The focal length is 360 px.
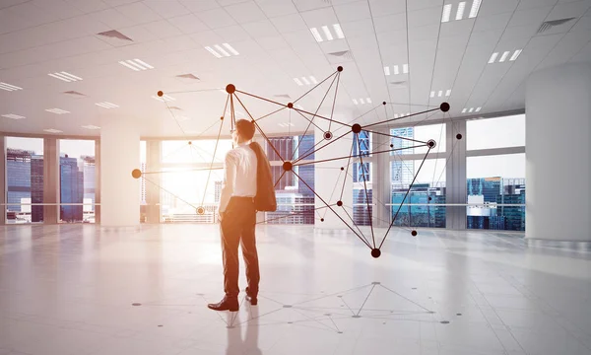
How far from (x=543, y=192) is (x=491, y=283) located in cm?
439

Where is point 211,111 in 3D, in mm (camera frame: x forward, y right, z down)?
(10203, -2390, -1859)

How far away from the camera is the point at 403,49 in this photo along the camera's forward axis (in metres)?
6.01

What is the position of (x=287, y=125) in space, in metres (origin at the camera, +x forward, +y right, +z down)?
(12.09, -0.28, -1.74)

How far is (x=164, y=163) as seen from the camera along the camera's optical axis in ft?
48.2

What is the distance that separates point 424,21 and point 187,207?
437 inches

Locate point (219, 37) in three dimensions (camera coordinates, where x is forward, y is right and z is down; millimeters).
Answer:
(5512, -1170, -2137)

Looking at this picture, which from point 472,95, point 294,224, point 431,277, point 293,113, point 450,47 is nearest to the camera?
point 431,277

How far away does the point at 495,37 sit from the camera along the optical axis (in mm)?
5590

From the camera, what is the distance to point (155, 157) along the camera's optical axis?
1465 cm

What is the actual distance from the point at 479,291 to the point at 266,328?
2.34 meters

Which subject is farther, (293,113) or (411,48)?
(293,113)

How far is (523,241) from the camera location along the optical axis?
823 cm

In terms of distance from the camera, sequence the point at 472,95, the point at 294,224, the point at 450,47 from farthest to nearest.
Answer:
1. the point at 294,224
2. the point at 472,95
3. the point at 450,47

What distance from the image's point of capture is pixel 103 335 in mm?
2438

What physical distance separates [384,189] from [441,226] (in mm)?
2094

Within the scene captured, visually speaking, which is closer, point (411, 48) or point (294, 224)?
point (411, 48)

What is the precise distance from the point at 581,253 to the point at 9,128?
16.5 meters

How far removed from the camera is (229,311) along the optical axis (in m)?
2.94

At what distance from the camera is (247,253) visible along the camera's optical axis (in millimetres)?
3045

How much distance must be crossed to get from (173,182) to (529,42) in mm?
13806

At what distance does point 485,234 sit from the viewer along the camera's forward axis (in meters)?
9.68

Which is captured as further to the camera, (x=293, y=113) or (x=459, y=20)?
(x=293, y=113)
